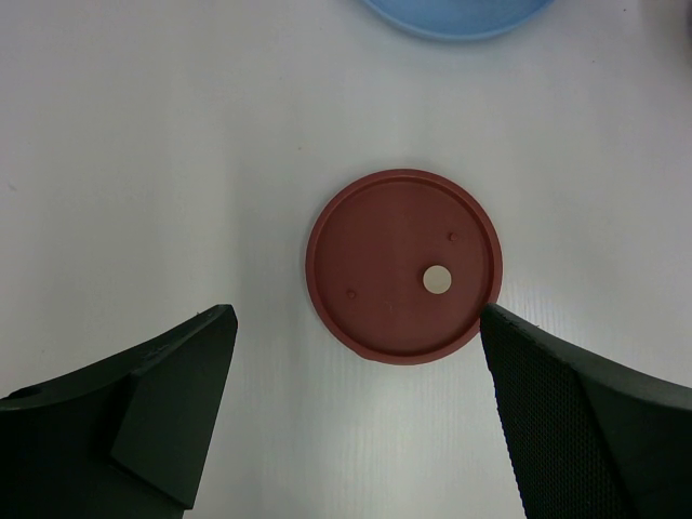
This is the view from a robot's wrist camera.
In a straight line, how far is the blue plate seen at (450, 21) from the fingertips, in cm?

approximately 28.6 centimeters

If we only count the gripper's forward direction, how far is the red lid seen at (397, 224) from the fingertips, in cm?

approximately 14.5 centimeters

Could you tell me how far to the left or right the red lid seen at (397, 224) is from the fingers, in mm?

right by 32 millimeters

